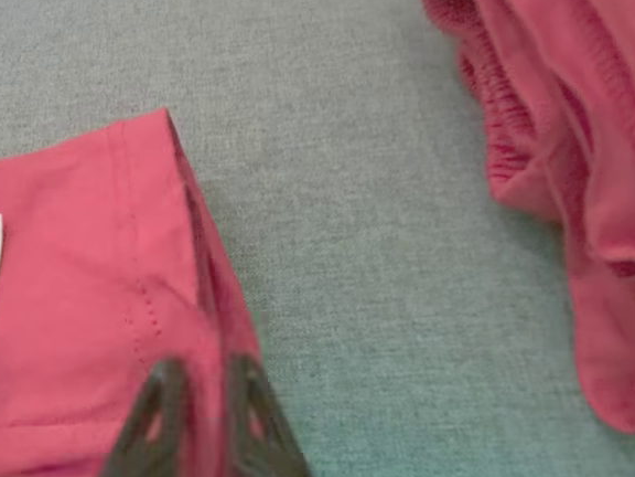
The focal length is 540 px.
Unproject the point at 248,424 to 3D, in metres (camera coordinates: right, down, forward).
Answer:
(-0.010, 0.028, 0.078)

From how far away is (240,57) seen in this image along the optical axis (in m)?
0.20

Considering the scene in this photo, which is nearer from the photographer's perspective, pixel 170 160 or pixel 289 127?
pixel 170 160

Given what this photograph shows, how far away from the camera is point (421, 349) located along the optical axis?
13.4 centimetres

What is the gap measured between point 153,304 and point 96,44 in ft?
0.46

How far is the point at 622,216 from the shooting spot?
0.12 metres

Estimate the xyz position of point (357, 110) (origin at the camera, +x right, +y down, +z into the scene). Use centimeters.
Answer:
(1.1, -3.8, 17.9)

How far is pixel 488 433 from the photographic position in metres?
0.12

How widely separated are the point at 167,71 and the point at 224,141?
0.138 ft

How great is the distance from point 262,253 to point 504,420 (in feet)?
0.23

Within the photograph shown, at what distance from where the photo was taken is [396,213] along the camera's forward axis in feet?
0.51

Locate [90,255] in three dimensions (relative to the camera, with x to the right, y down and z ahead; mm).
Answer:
(-49, 3, 113)

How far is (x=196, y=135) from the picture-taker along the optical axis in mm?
172

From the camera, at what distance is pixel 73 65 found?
19.5cm

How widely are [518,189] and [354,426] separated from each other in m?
0.07

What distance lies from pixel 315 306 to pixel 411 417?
3.5cm

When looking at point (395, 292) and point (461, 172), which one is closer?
point (395, 292)

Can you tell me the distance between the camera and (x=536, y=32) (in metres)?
0.12

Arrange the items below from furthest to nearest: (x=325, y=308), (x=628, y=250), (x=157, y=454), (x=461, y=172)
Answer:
(x=461, y=172) > (x=325, y=308) > (x=628, y=250) > (x=157, y=454)

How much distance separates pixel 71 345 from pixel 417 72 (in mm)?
138

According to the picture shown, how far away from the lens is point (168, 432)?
0.08m

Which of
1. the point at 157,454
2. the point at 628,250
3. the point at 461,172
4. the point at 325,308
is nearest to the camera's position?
the point at 157,454

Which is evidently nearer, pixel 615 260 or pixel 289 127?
pixel 615 260
